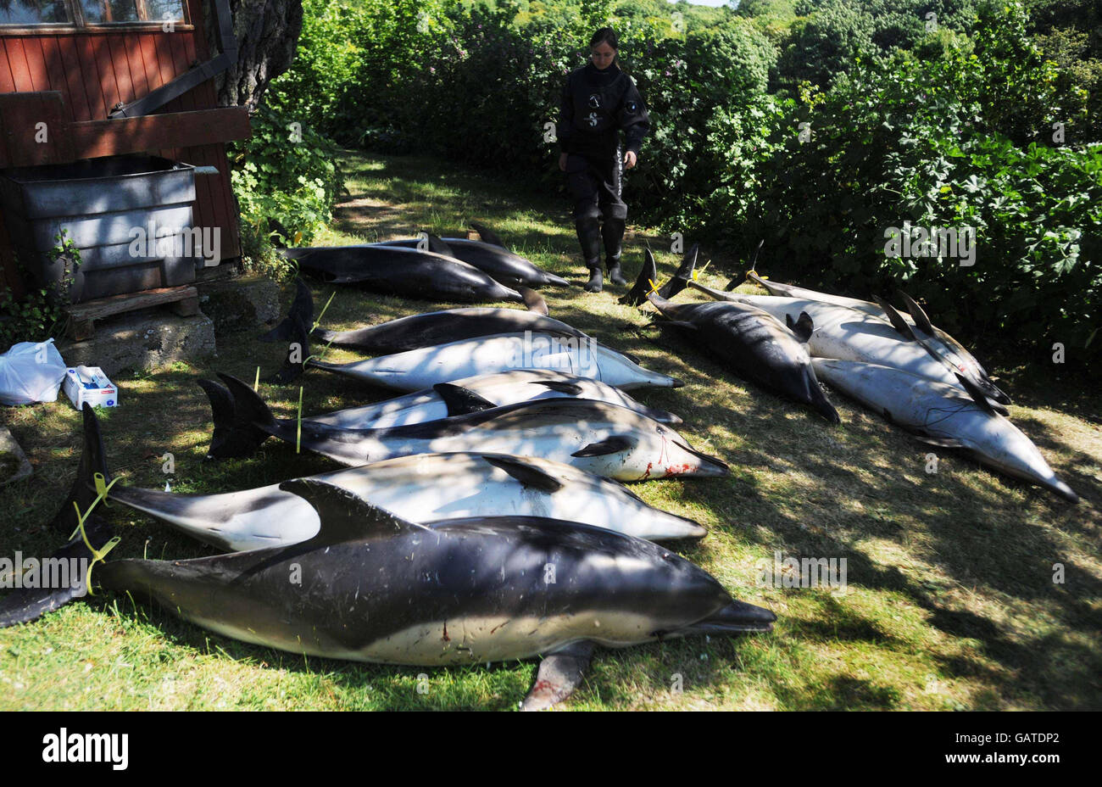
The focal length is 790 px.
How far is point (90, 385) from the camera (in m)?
4.957
